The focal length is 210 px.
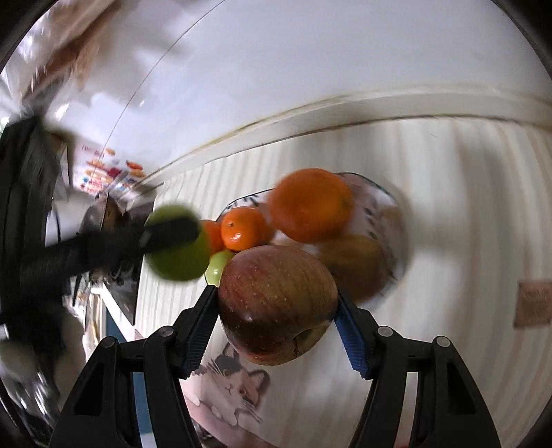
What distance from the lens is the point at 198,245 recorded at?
0.490 feet

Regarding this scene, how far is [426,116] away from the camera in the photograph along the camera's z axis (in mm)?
190

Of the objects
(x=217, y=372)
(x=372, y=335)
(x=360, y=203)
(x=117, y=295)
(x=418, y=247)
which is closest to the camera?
(x=372, y=335)

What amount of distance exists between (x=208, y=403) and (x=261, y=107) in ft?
1.59

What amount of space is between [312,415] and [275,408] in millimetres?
51

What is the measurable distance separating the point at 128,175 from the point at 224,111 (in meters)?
0.50

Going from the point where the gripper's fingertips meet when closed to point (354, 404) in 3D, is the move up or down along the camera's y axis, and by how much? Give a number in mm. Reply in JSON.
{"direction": "down", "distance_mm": 143}

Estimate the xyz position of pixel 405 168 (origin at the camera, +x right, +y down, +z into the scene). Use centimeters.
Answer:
(14.7, -7.4, 20.0)

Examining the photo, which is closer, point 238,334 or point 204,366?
point 238,334

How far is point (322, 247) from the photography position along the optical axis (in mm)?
171

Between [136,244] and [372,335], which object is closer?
[372,335]

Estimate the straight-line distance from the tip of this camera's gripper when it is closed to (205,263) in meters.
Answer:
0.07

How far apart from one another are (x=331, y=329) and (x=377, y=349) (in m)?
0.15

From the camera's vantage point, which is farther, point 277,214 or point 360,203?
point 360,203

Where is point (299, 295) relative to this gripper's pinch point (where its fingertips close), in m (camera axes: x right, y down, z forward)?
(0.010, -0.010, -0.041)

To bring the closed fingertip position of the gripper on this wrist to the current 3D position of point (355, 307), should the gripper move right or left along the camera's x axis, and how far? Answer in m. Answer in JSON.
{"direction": "right", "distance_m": 0.037}

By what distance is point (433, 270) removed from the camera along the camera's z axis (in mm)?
160

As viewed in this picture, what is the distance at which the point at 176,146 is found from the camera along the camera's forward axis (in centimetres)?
40.3

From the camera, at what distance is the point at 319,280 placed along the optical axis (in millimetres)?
96

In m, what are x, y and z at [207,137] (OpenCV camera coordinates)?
(-0.128, -0.185, 0.364)

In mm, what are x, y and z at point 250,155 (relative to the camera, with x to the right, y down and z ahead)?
(-41, -138, 358)

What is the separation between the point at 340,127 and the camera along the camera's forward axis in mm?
264

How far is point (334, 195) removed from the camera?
0.17 metres

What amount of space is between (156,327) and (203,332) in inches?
17.36

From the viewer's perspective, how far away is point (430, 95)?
0.527 feet

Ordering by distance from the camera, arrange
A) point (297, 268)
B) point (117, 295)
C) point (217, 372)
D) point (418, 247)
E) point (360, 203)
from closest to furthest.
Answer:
point (297, 268) → point (418, 247) → point (360, 203) → point (217, 372) → point (117, 295)

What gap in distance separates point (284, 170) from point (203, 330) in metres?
0.26
